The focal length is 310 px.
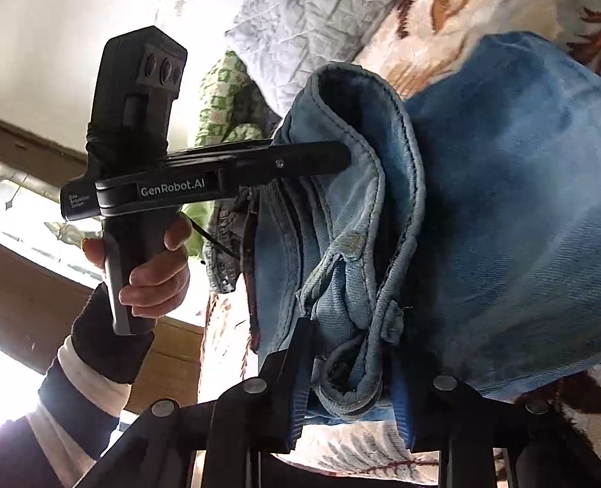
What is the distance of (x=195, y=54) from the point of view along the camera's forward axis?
918 mm

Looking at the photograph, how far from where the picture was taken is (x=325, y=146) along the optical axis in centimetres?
13.9

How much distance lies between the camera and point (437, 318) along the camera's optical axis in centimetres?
11.5

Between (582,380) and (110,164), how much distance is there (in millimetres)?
238

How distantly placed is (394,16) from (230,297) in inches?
24.30

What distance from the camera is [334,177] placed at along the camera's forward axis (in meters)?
0.15

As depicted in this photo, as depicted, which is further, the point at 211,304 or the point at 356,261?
the point at 211,304

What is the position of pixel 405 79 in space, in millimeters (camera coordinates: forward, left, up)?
(289, -108, 180)

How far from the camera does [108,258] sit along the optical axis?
0.16m

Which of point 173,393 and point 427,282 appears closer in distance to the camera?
point 427,282

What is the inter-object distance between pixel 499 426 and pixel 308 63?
0.57m

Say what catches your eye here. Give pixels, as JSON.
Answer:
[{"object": "jeans", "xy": [542, 227]}]

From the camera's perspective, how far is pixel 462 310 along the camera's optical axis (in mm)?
106

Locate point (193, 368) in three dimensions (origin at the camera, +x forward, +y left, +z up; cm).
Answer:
(109.7, 43.1, -47.8)

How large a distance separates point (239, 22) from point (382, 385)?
780 millimetres

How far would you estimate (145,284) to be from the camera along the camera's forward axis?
16.8cm

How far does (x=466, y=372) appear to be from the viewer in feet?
0.32

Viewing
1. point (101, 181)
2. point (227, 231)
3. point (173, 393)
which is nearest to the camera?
point (101, 181)
